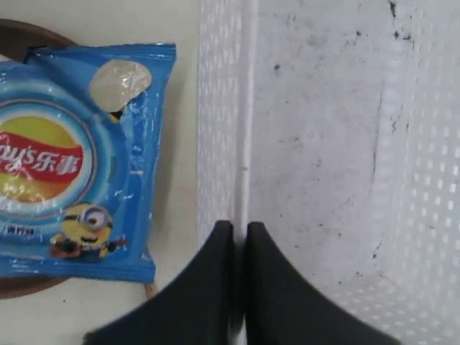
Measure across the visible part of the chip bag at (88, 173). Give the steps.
True span ≈ 12.1 cm
Edges: (88, 47), (88, 277)
Apparent span = 277 − 47 = 230 px
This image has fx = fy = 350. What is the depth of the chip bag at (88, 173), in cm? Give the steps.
Depth = focal length × true span / apparent span = 350 × 12.1 / 230 = 18.4 cm
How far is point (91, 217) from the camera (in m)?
0.180
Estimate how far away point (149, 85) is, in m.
0.190
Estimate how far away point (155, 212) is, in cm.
23.5
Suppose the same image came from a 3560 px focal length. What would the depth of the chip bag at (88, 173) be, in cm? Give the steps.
Depth = focal length × true span / apparent span = 3560 × 12.1 / 230 = 187.3 cm
